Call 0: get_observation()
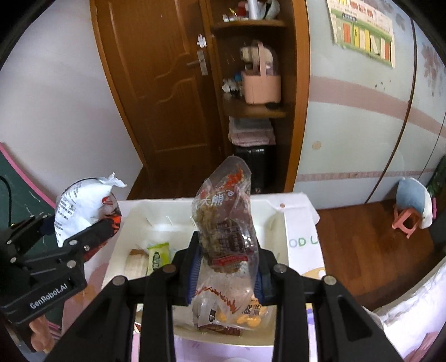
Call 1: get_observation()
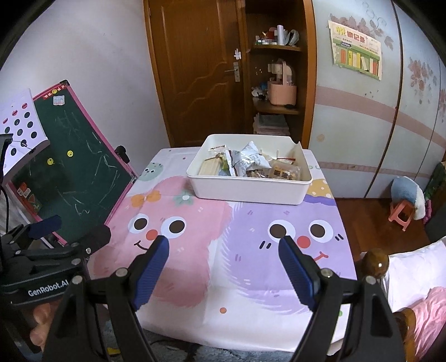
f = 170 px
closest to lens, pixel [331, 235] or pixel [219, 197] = pixel [331, 235]
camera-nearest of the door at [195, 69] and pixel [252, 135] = pixel [252, 135]
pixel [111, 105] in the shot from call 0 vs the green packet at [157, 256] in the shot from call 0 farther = pixel [111, 105] in the shot from call 0
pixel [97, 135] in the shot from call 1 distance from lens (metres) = 0.62
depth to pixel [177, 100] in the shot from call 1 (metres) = 1.48
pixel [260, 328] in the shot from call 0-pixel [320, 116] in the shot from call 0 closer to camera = pixel [260, 328] in the shot from call 0
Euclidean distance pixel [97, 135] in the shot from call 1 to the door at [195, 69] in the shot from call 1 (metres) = 1.10
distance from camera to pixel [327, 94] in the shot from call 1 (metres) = 0.73
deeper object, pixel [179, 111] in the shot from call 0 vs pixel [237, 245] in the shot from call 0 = pixel [179, 111] in the shot from call 0
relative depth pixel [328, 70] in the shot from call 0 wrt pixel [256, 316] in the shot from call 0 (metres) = 0.24
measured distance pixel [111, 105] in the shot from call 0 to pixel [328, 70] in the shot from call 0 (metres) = 1.47
